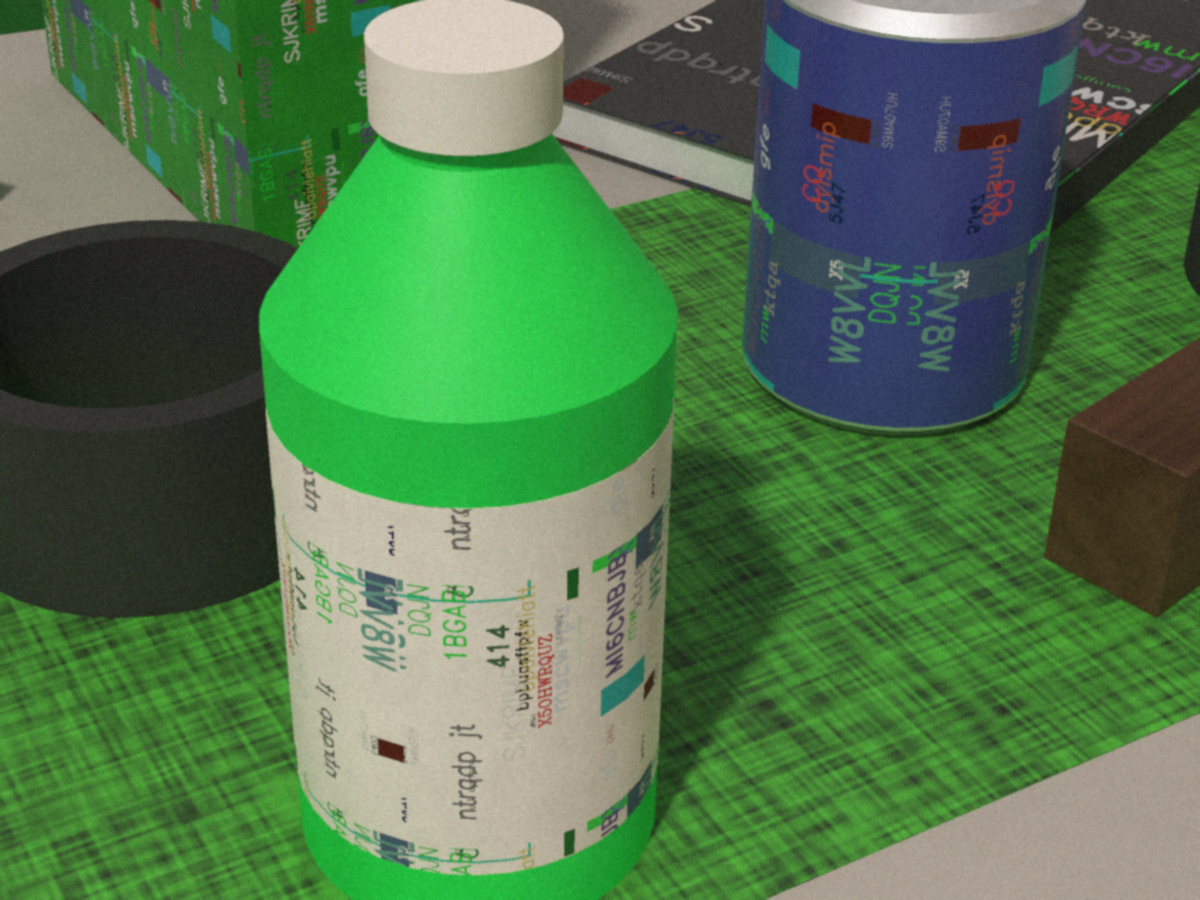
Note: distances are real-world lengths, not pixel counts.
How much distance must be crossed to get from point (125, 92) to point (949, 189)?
27.6 cm

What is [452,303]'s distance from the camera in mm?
305

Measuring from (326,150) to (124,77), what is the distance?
0.311 ft

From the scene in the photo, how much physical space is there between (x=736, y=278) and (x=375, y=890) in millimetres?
254

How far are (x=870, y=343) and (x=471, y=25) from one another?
0.657ft

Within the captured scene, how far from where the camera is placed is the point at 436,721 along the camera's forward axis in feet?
1.108

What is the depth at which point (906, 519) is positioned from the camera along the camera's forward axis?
0.475m

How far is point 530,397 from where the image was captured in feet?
1.006

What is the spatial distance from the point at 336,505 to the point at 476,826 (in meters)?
0.067

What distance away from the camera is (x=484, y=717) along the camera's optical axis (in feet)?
1.106

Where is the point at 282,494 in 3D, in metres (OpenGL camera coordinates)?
(-0.052, -0.007, -0.335)

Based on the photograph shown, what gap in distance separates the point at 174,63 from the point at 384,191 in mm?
285

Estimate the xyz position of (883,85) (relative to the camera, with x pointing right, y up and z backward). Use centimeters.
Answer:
(6.3, 8.1, -45.1)

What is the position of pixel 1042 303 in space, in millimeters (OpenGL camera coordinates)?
(122, 40, -562)

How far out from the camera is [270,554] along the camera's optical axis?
446 mm

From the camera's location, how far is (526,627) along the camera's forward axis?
1.077 feet

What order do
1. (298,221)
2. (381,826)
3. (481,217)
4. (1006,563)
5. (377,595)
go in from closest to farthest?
(481,217) < (377,595) < (381,826) < (1006,563) < (298,221)

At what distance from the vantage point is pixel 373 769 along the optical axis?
34.9 cm

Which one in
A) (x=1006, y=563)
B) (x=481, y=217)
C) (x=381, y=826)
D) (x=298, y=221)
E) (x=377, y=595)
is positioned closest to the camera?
(x=481, y=217)

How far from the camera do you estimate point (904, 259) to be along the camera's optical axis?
1.552 ft

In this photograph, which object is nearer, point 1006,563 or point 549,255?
point 549,255

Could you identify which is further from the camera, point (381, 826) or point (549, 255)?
point (381, 826)
